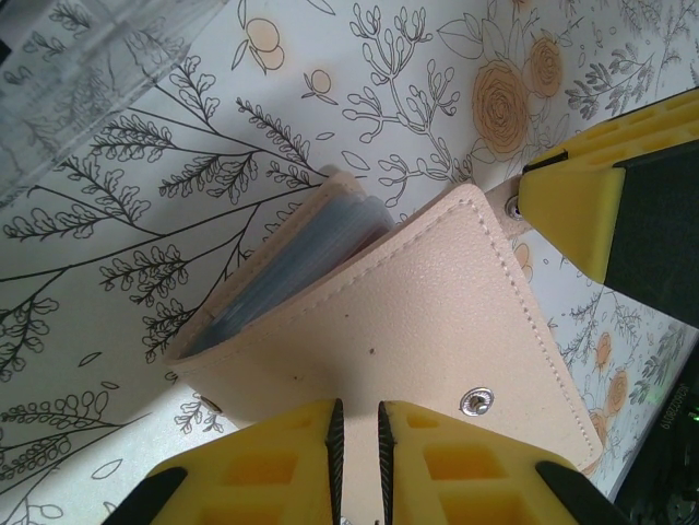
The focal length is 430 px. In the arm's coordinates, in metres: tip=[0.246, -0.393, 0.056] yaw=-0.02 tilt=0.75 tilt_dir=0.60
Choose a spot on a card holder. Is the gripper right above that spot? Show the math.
Card holder: pixel (437, 318)
Where the gripper would land: (350, 413)
Offset right in the picture ~ 0.016 m
Offset up in the picture ~ 0.021 m
Picture right, in the arm's axes = (cos(yaw), sin(yaw)) = (cos(-0.02), sin(-0.02)) = (1.000, -0.020)
Picture up, in the arm's axes = (-sin(yaw), cos(yaw)) = (0.020, 1.000)
Move = offset right * picture right + offset up * picture up = 0.016 * (1.000, -0.020) + 0.021 * (0.020, 1.000) = (0.016, 0.021) m
New position = tip + move = (0.246, -0.393) + (0.016, 0.021) = (0.262, -0.372) m
Length of the move = sqrt(0.016**2 + 0.021**2) = 0.026 m
Lined up (within 0.02 m)? 0.026 >= 0.02, so no
